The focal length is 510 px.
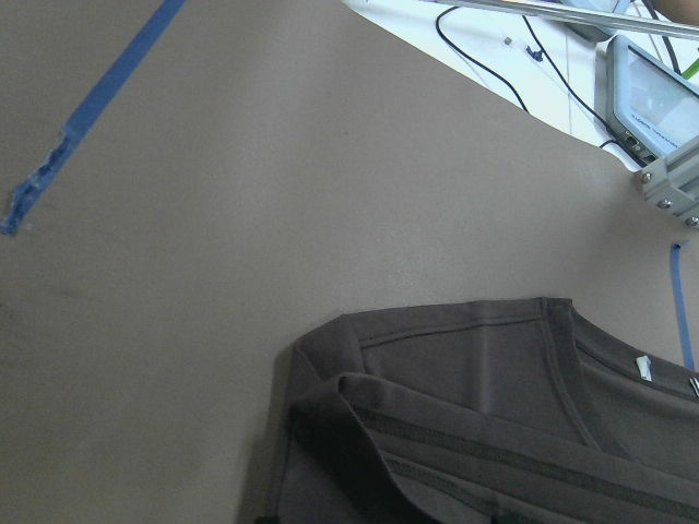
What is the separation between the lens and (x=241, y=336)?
0.223 meters

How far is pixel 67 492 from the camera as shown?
0.565 ft

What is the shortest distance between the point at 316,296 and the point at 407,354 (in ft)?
0.178

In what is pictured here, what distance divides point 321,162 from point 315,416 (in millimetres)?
143

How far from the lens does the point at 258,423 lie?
209 mm

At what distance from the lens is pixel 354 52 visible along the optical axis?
345 millimetres

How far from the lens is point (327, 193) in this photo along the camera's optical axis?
280mm

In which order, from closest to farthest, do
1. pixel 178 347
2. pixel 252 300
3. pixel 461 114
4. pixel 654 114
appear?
pixel 178 347, pixel 252 300, pixel 461 114, pixel 654 114

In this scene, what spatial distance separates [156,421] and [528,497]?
0.574 feet

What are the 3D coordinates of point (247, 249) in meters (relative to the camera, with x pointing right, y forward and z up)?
(-0.049, 0.244, 0.007)

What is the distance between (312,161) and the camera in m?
0.287

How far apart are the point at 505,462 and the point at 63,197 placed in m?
0.236

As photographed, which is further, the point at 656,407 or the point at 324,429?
the point at 656,407

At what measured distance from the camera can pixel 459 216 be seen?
0.317m

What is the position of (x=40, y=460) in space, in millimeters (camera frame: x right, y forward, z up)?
(-106, 173, -67)

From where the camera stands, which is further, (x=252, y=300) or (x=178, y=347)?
(x=252, y=300)

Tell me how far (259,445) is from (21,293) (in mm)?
109

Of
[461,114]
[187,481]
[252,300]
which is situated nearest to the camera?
[187,481]

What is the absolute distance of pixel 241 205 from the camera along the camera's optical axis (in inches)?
9.97

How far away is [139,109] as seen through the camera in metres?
0.253

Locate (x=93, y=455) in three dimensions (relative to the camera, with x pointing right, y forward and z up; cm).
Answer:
(-9.1, 18.0, -6.8)

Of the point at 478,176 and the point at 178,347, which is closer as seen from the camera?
the point at 178,347

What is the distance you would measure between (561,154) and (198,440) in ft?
1.110
